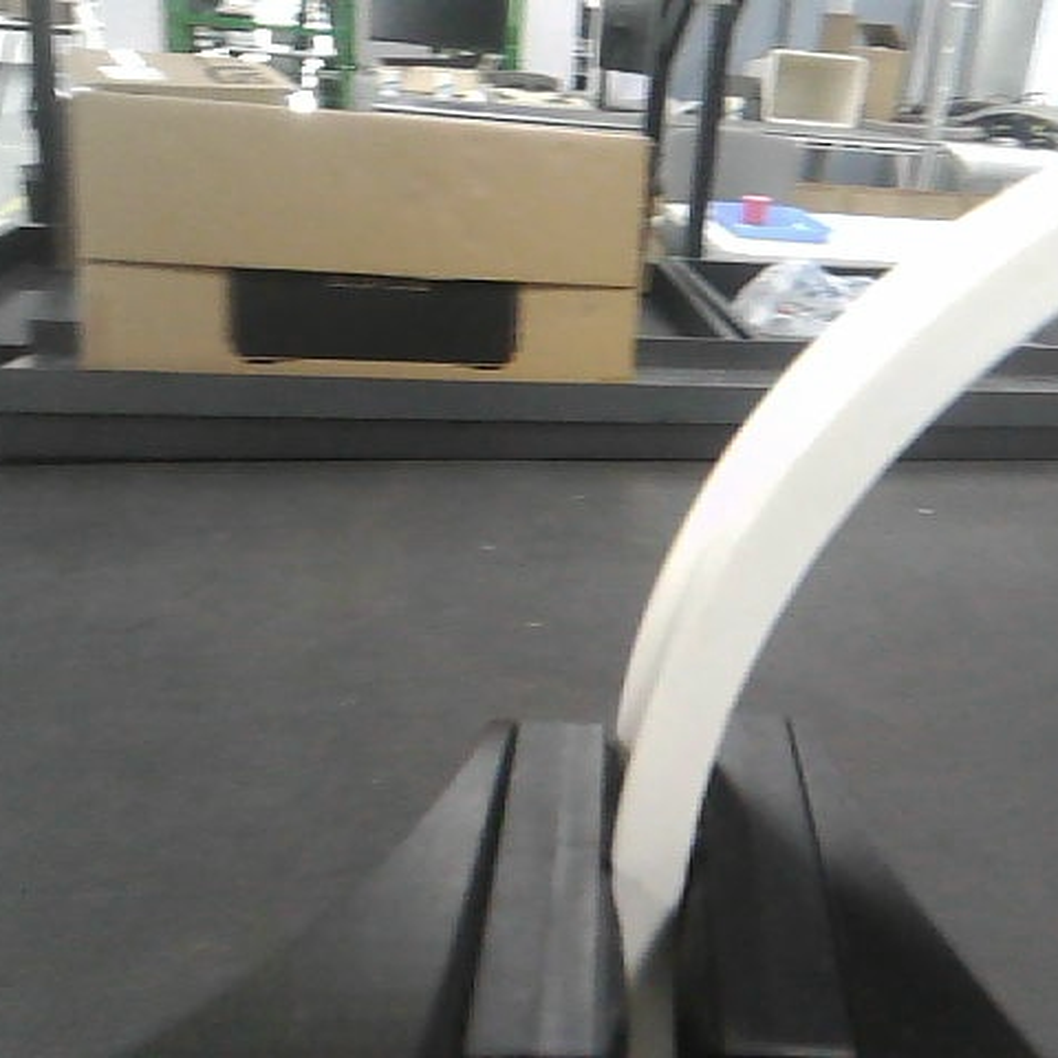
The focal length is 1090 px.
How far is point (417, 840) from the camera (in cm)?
8.9
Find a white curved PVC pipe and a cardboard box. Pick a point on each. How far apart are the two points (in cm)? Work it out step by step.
White curved PVC pipe: pixel (1030, 252), depth ~ 8.5 cm
Cardboard box: pixel (329, 241), depth ~ 88.6 cm
Difference in the image plane ~ 32.8 cm
Depth difference = 88.6 - 8.5 = 80.1 cm
Distance = sqrt(difference in the image plane**2 + depth difference**2) = sqrt(32.8**2 + 80.1**2) = 86.6 cm
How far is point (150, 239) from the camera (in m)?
0.859
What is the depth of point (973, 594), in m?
0.837
